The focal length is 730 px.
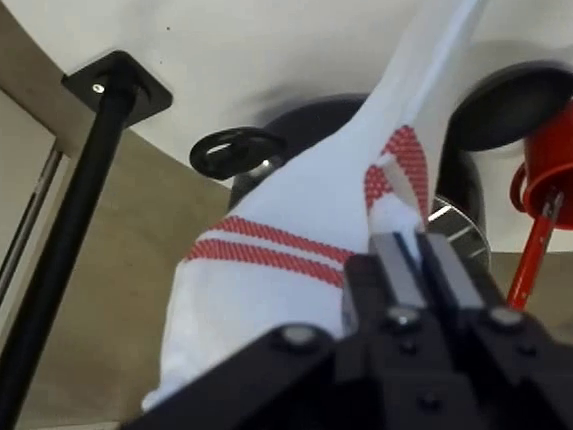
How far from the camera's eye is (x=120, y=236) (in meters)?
2.096

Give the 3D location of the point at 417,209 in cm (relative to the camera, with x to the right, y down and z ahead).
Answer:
(3.2, -0.1, 18.0)

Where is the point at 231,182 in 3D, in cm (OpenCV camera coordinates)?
(-4.9, -2.9, 65.2)

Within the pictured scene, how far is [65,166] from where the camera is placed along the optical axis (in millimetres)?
1701

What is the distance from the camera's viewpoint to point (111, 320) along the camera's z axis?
2.535 metres

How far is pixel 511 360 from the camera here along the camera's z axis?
117mm

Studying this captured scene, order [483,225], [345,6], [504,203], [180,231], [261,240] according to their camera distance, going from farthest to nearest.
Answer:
[180,231]
[504,203]
[483,225]
[345,6]
[261,240]

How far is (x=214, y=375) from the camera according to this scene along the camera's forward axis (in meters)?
0.111

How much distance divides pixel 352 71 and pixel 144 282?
1770 millimetres

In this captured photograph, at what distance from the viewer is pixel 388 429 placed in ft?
0.311

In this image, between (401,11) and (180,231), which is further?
(180,231)

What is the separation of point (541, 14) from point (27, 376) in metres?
0.473

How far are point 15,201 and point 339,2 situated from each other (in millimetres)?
1156

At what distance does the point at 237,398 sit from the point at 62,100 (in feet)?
5.150

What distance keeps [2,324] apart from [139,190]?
0.536 metres

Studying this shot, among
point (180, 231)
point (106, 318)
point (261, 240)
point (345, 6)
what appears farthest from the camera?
point (106, 318)

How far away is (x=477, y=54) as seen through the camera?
0.608 meters

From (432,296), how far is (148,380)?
115.86 inches

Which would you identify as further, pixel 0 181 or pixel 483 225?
pixel 0 181

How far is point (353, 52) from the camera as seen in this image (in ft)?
2.038

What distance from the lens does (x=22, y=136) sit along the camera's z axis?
5.209ft

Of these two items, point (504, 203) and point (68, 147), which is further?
point (68, 147)

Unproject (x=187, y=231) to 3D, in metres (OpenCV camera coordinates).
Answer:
(-0.278, 0.046, 2.051)
